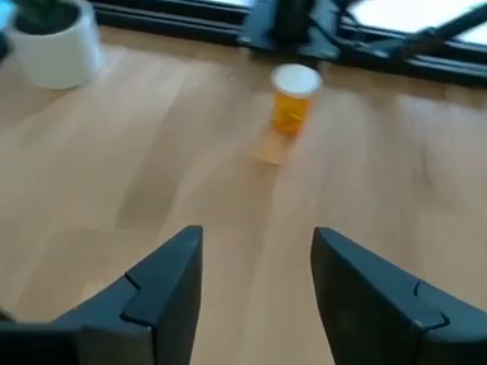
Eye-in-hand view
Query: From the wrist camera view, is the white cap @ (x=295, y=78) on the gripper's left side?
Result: No.
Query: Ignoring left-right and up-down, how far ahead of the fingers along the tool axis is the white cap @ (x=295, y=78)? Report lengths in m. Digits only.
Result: 0.340
